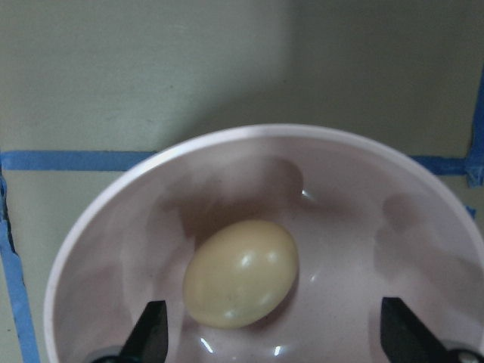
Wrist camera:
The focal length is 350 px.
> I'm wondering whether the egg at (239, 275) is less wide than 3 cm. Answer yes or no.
No
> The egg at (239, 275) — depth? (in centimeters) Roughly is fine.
15 cm or so.
